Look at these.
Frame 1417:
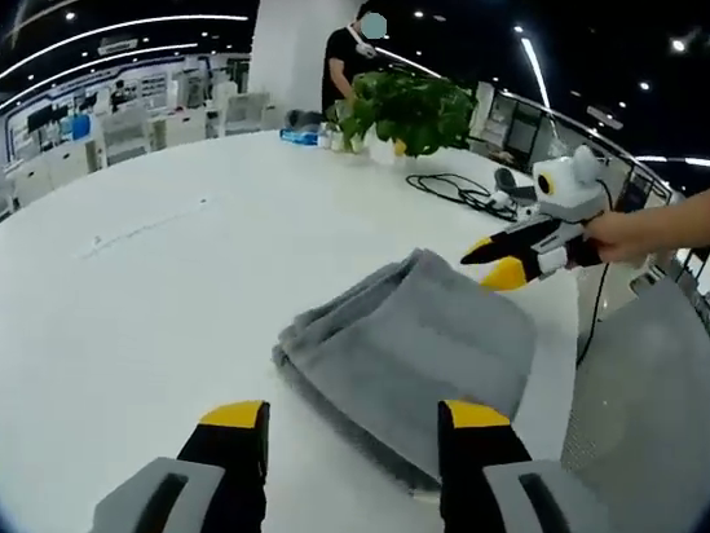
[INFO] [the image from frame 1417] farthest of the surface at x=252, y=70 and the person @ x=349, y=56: surface at x=252, y=70
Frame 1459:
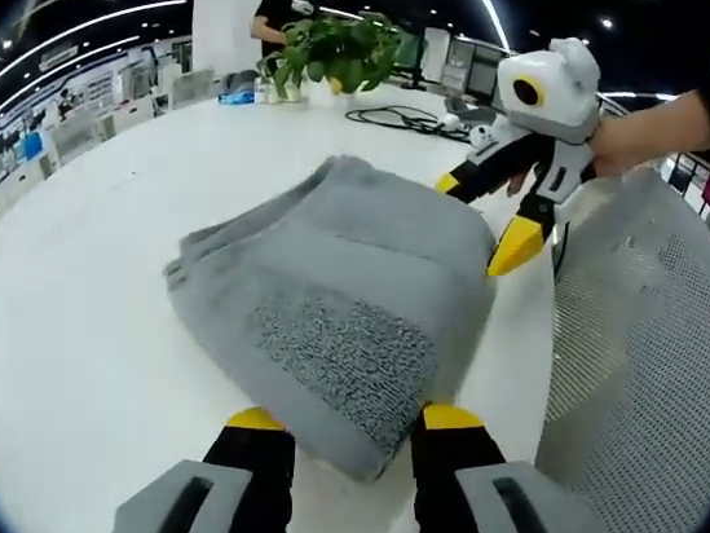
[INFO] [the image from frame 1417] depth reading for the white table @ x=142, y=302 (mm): 219
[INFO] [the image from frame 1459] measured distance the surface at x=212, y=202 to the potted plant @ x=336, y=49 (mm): 519
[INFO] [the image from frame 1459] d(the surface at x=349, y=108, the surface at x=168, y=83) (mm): 2382
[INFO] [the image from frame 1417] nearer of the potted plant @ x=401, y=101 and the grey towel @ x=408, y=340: grey towel
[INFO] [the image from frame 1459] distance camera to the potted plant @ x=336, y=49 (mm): 503
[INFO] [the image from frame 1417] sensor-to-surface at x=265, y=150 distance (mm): 724
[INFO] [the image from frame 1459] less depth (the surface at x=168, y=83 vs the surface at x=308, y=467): surface at x=308, y=467
